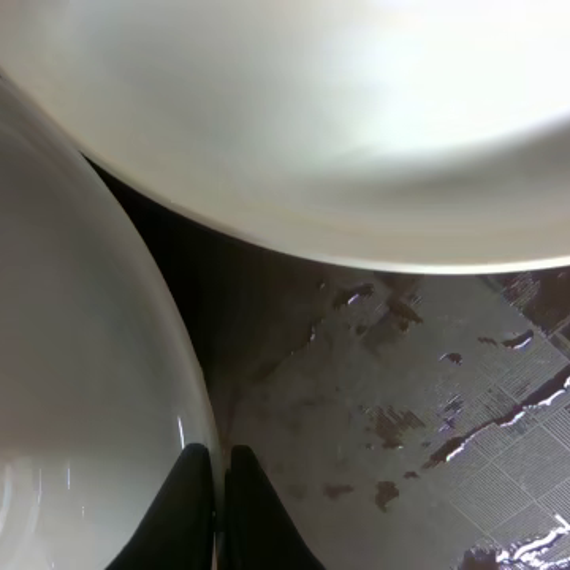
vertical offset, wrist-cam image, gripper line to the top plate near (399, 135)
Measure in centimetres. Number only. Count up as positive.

5.7

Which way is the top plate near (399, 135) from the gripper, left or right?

right

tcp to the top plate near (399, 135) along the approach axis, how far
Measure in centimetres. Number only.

2.5

